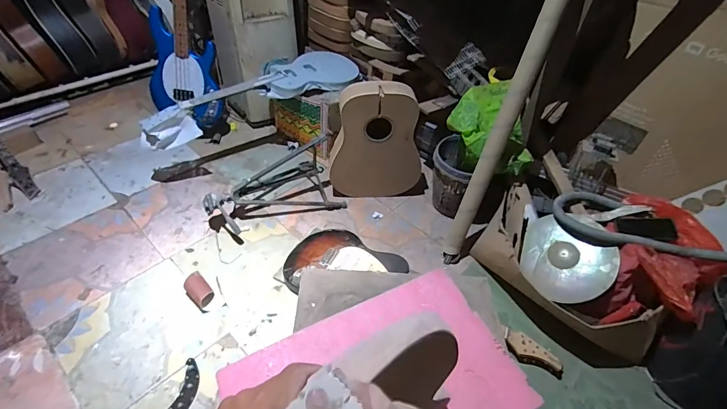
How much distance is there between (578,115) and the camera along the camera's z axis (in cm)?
146.1

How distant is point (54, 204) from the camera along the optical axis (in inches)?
57.83

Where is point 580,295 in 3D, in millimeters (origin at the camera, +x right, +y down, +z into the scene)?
(664, 277, 1136)

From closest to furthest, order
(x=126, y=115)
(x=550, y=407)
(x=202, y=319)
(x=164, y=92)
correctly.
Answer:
(x=550, y=407) < (x=202, y=319) < (x=164, y=92) < (x=126, y=115)

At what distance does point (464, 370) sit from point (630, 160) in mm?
1152

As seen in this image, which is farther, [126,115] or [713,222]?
[126,115]

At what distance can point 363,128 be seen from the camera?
1.380m

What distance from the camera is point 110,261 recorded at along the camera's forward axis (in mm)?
1324

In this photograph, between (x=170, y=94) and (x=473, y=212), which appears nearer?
(x=473, y=212)

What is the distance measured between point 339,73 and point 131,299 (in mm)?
1197

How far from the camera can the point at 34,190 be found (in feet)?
4.932

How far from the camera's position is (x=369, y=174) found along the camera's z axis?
1.537m

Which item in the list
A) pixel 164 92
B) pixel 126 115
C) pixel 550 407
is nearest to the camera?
pixel 550 407

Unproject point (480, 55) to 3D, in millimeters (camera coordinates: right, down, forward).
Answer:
(479, -612, 1523)

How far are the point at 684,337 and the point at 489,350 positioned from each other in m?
0.734

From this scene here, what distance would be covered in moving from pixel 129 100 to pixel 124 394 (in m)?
1.617

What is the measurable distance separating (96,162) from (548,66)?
6.083 feet

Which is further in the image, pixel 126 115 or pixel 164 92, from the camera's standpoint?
pixel 126 115

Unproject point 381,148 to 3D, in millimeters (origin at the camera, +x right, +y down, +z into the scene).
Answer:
(72, -220, 1459)

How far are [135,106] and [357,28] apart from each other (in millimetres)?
1301

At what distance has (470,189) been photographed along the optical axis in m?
1.317

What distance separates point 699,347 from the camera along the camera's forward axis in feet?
3.284

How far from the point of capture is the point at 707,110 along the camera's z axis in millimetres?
1268
